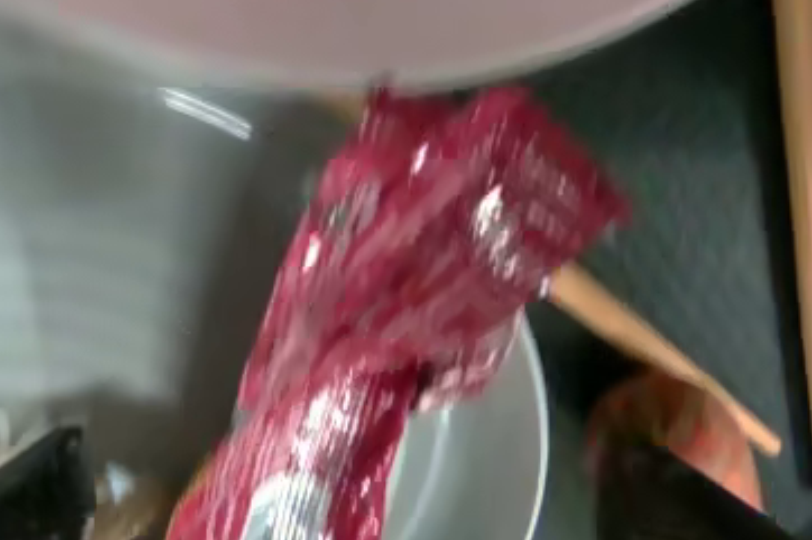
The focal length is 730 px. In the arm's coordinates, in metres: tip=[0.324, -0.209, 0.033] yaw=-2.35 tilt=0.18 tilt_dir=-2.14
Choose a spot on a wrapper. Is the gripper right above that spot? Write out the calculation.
Wrapper: pixel (402, 339)
Going straight down, the gripper lands at: (340, 463)
Gap right in the image ≈ 0.007 m
Gap up in the image ≈ 0.020 m
Image right, in the arm's axes = (cos(yaw), sin(yaw)) = (cos(-2.35), sin(-2.35)) = (-0.703, -0.711)
Image up, in the arm's axes = (-sin(yaw), cos(yaw)) = (0.711, -0.703)
Move = gap right * image right + gap up * image up = 0.007 * (-0.703, -0.711) + 0.020 * (0.711, -0.703) = (0.009, -0.019) m
Goal = tip + move = (0.324, -0.209) + (0.009, -0.019) = (0.333, -0.228) m
Length of the move = sqrt(0.009^2 + (-0.019)^2) = 0.021 m
Lined up (within 0.02 m)? 0.021 >= 0.02, so no
